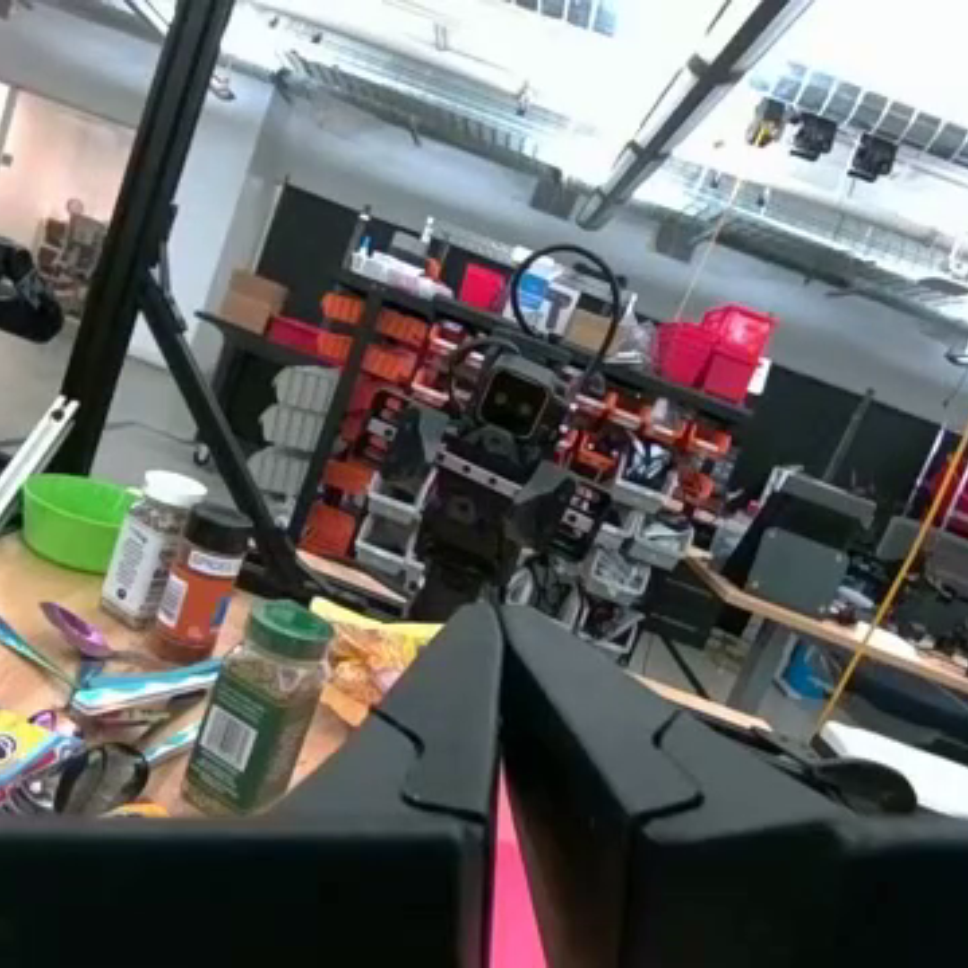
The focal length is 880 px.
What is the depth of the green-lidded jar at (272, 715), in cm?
44.4
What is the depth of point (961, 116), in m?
3.412
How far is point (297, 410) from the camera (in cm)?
297.9
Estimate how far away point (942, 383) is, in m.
4.903
